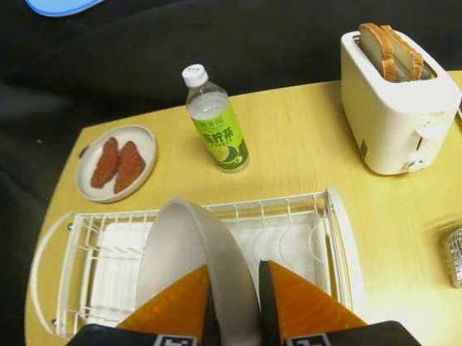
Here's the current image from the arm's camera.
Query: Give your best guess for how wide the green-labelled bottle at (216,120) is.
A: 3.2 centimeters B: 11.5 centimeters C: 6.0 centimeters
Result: C: 6.0 centimeters
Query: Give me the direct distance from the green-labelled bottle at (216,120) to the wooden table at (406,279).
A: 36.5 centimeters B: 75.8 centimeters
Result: A: 36.5 centimeters
